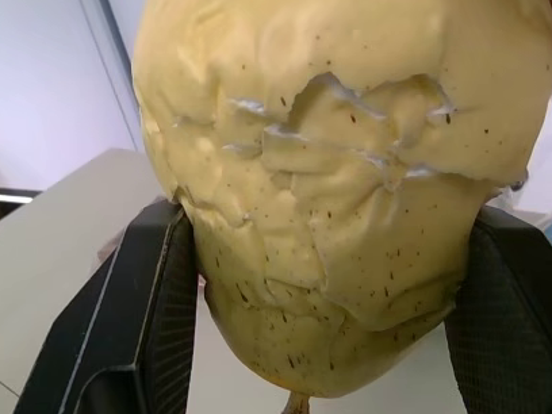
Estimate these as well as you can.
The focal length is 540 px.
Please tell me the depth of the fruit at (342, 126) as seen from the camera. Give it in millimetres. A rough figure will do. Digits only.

65

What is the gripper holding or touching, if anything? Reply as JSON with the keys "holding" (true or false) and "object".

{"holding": true, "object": "yellow fruit-like object with brown specks and a cracked, peeling surface"}

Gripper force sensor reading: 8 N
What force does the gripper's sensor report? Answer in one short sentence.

The gripper's force sensor reports 8 N.

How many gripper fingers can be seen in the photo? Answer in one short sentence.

Two gripper fingers can be seen.

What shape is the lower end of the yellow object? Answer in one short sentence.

Its lower end is rounded and narrows towards the bottom.

